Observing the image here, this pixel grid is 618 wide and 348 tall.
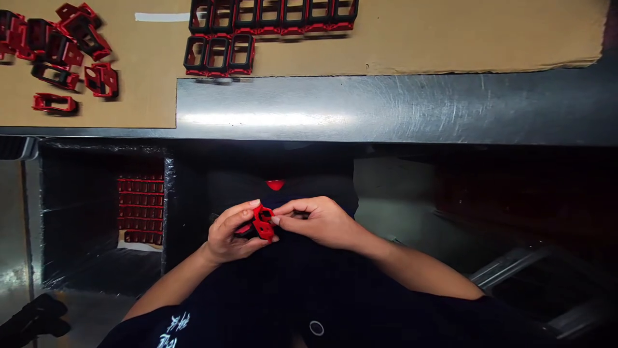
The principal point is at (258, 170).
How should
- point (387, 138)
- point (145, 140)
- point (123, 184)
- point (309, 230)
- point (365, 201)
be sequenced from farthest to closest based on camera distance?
1. point (365, 201)
2. point (123, 184)
3. point (145, 140)
4. point (387, 138)
5. point (309, 230)

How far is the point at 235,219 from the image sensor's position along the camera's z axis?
188 mm

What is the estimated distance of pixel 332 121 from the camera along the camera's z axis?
0.222 meters

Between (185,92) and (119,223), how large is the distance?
75.1 cm

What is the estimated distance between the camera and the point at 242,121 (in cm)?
23.4

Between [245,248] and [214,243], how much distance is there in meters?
0.045

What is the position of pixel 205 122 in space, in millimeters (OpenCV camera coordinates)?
(-83, -100, 239)

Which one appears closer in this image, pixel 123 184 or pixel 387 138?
pixel 387 138

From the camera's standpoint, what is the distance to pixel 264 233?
0.200 metres

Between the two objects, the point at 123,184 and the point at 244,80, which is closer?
the point at 244,80

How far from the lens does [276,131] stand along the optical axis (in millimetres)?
231

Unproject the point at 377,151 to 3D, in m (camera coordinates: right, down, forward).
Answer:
(0.749, -0.162, 0.958)

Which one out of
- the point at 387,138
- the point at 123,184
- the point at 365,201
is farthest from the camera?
the point at 365,201

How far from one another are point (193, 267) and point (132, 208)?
0.543m

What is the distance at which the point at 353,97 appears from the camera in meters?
0.217

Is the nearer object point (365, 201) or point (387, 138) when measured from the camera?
point (387, 138)

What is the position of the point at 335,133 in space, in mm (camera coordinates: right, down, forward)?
(113, -74, 225)

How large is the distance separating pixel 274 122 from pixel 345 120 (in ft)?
0.338

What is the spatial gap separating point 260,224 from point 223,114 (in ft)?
0.712

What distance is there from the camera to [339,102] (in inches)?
8.63

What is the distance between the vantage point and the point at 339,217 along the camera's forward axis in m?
0.185

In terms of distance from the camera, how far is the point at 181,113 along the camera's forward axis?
0.794ft

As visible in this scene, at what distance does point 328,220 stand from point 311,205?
3.0cm
